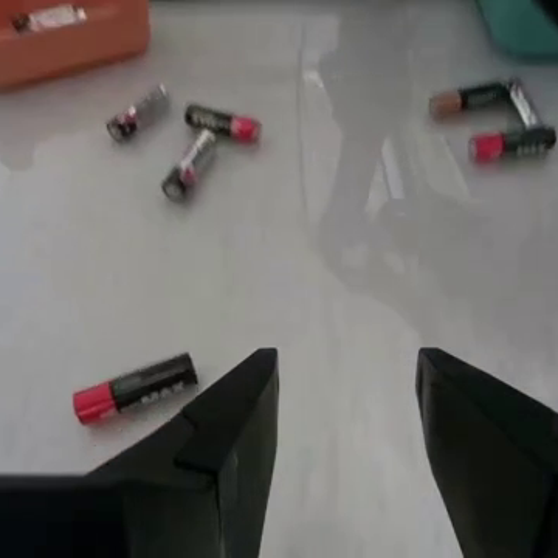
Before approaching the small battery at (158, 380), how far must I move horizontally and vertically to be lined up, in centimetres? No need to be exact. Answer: left: 7 / down: 5
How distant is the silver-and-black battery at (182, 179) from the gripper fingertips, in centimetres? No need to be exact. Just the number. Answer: 20
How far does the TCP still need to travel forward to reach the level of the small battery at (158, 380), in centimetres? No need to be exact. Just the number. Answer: 8
